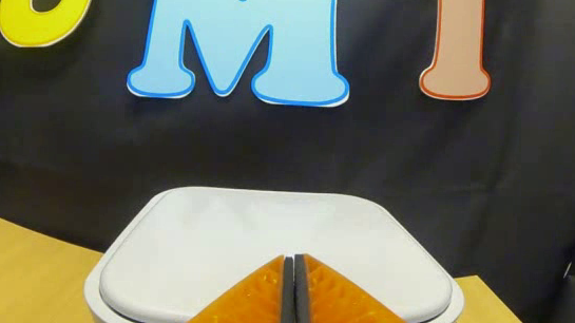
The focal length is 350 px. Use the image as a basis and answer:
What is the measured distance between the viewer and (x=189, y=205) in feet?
0.82

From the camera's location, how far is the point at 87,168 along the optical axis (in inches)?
21.24

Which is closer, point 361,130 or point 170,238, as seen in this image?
point 170,238

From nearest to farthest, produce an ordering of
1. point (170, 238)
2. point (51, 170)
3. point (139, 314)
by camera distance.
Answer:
1. point (139, 314)
2. point (170, 238)
3. point (51, 170)

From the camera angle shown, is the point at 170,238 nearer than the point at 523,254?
Yes

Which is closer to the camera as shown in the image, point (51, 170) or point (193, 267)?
point (193, 267)

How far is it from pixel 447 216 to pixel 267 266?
0.54m

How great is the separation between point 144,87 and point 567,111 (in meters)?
0.77

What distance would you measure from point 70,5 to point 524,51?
0.86m

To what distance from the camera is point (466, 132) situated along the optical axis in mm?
541

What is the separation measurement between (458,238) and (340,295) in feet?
1.93

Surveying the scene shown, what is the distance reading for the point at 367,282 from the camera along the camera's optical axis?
0.522 ft

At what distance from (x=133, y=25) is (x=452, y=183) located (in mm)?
640

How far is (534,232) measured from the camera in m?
0.55

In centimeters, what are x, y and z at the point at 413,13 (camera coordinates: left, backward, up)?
(-20.8, -47.2, 26.8)

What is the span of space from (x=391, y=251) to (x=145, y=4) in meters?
0.53

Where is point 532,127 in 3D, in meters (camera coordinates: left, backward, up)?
(-0.467, -0.517, 0.054)

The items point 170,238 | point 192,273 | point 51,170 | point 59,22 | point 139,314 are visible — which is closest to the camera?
point 139,314

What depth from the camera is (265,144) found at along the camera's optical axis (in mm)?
528

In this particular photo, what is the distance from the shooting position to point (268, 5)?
0.45m

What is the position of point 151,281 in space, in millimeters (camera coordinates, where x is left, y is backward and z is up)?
(65, -145, -68)

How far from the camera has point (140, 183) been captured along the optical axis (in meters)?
0.55

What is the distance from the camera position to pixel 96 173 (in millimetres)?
542
